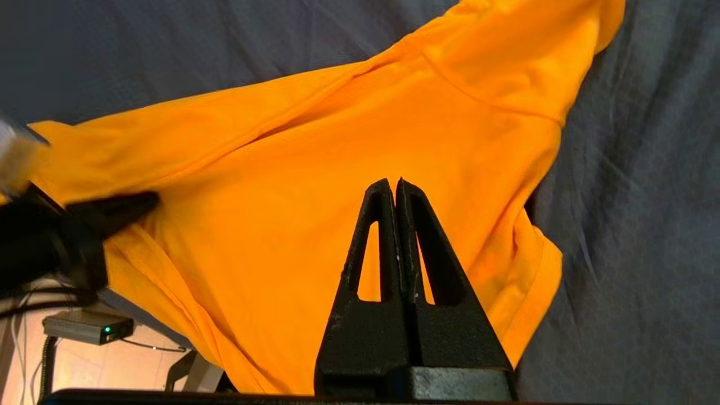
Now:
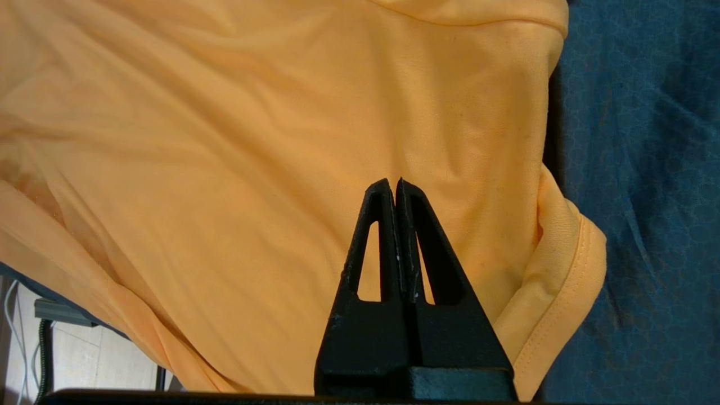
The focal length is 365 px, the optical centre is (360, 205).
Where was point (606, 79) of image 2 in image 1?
[564, 143]
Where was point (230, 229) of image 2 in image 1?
[278, 242]
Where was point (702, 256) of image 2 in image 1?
[628, 270]
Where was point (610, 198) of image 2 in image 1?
[568, 227]
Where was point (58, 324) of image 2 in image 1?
[63, 342]
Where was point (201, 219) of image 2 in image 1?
[255, 234]
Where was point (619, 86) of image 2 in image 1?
[574, 149]
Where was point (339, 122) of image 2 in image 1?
[371, 164]
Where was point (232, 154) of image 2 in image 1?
[285, 184]
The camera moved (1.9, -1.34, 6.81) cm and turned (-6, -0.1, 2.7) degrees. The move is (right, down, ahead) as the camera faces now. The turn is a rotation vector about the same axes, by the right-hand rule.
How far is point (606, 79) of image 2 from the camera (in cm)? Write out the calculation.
Same point in image 1: (564, 143)
Lens distortion: small
Corrected for the turn = (564, 143) rotated by (6, 0.1, -2.7) degrees = (566, 93)
Disparity in x = 566 - 606 = -40 px
Pixels from centre = 566 - 360 = 206 px
Depth = (focal length * move right - pixels from centre * move ahead) / disparity = (365 * 1.9 - 206 * 6.81) / (-40) = (693.5 - 1402.86) / (-40) = -709.36 / (-40) = 17.7 cm
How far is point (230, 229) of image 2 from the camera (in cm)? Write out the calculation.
Same point in image 1: (278, 242)
Lens distortion: small
Corrected for the turn = (278, 242) rotated by (6, 0.1, -2.7) degrees = (280, 207)
Disparity in x = 280 - 230 = 50 px
Pixels from centre = 280 - 360 = -80 px
Depth = (focal length * move right - pixels from centre * move ahead) / disparity = (365 * 1.9 - (-80) * 6.81) / 50 = (693.5 - (-544.8)) / 50 = 1238.3 / 50 = 24.8 cm
